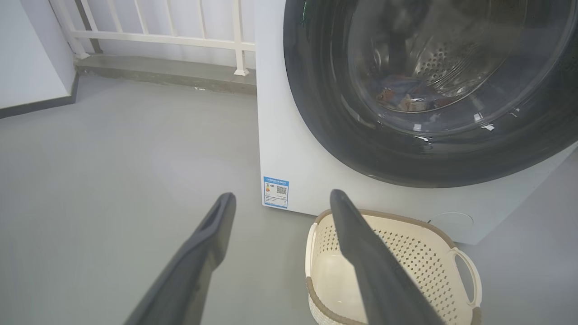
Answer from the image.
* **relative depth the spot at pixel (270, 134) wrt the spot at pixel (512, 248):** -84 millimeters
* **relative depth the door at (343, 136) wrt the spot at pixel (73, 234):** -137 millimeters
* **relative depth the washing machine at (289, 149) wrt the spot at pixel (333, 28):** 152 millimeters
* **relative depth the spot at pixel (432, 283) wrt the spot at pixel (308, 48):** 115 millimeters
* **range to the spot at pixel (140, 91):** 1209 millimeters
